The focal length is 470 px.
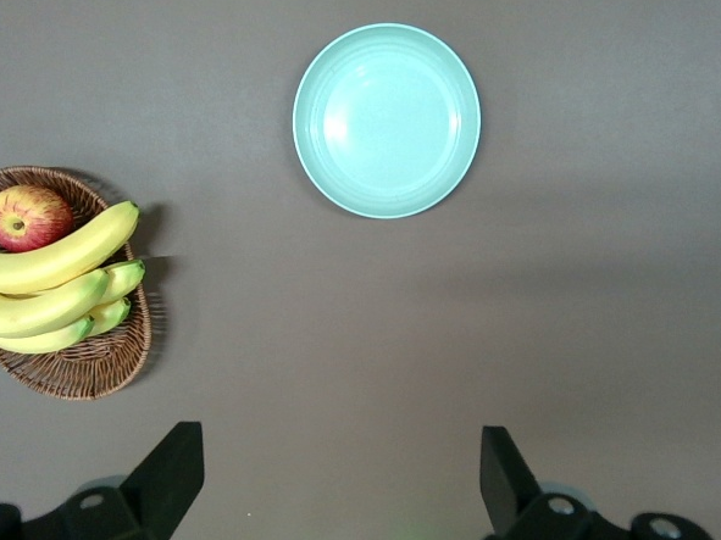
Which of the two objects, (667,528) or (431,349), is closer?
(667,528)

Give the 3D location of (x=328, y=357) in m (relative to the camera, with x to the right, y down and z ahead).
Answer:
(-0.039, 0.110, 0.590)

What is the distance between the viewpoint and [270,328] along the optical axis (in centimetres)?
58.3

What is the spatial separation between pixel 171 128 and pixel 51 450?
458mm

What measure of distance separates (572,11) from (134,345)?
619mm

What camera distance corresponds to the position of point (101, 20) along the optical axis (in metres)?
0.506

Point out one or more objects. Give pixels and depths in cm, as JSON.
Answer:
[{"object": "wicker basket", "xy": [95, 365], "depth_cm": 58.8}, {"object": "mint-green plate", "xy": [386, 120], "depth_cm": 51.7}]

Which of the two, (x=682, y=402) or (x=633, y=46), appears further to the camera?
(x=682, y=402)

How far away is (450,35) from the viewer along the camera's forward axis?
0.501 meters

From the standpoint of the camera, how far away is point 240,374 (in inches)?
23.59

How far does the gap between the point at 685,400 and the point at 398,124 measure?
504 millimetres

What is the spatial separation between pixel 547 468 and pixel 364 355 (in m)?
0.294

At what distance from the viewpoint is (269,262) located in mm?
564

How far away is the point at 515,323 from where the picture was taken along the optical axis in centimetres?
57.3

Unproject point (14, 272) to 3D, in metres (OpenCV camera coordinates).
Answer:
(-0.350, 0.003, 0.483)

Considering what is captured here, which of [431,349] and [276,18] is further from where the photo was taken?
[431,349]

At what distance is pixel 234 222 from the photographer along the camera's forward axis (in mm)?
554

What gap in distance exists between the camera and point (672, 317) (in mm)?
566
